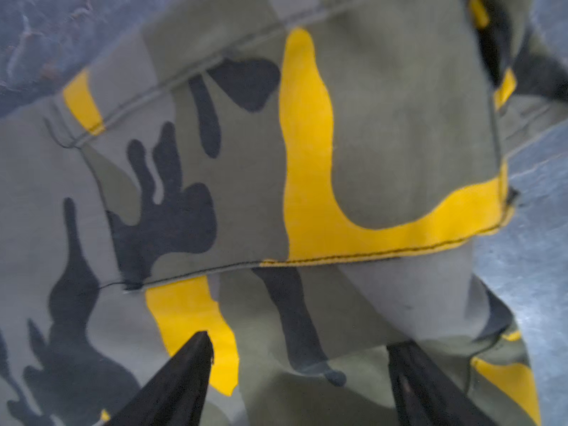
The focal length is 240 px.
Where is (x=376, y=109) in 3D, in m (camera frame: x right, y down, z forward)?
(0.030, -0.031, 0.075)

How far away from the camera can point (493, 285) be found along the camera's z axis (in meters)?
0.13

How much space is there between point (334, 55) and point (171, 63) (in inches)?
2.66

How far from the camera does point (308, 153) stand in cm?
8.9

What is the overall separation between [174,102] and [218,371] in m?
0.13

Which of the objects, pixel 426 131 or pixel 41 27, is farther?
pixel 41 27

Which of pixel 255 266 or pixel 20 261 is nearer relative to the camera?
pixel 255 266

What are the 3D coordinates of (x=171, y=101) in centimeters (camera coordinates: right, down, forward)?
(-5.0, -4.6, 10.8)

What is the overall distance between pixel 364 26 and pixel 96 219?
0.15 metres

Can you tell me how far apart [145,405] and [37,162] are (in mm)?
157

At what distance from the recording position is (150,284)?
0.13 metres

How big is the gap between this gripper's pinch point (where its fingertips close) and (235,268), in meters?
0.04

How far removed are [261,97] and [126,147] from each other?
77 millimetres

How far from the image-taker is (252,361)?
0.12 metres

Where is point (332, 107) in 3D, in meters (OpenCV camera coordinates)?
(0.017, -0.034, 0.080)

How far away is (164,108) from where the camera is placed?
11.0cm

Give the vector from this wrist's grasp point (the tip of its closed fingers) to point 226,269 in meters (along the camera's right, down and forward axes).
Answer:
(-0.031, -0.024, 0.025)

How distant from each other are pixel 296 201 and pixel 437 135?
5.3 centimetres

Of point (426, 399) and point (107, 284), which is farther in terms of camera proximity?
point (107, 284)

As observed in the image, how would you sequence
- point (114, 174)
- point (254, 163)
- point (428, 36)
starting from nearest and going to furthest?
point (428, 36) < point (254, 163) < point (114, 174)

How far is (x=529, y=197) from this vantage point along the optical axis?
11.9cm

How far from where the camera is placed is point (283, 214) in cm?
10.3

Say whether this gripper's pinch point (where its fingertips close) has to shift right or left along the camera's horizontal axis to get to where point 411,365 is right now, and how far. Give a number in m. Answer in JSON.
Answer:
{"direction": "right", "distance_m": 0.037}

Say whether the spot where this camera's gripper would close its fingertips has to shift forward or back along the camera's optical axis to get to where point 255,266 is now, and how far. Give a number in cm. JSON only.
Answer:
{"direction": "forward", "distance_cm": 2.0}

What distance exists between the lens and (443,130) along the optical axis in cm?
7.1

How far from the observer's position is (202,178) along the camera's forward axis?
0.367 ft

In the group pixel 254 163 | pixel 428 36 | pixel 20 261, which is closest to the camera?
pixel 428 36
